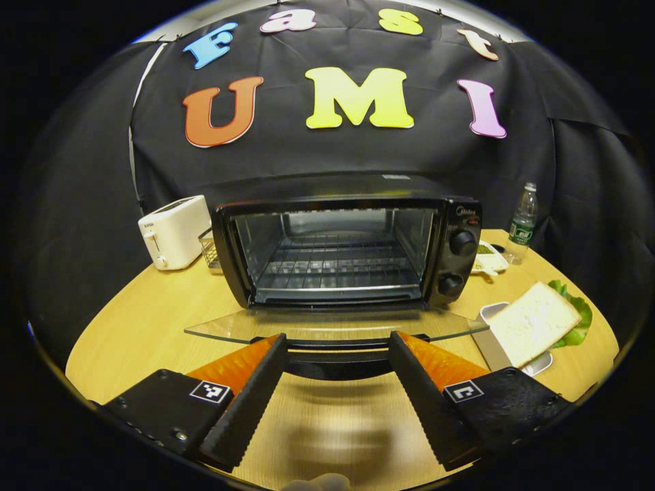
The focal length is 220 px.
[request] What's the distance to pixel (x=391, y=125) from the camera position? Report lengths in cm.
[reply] ~52.2 centimetres
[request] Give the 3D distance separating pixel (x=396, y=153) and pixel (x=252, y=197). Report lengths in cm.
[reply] ~47.7 centimetres
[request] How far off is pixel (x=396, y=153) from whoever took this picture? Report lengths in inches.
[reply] ~21.7 inches
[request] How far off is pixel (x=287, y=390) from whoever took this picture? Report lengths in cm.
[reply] ~18.8 centimetres
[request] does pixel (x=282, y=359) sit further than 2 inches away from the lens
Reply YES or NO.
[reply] YES
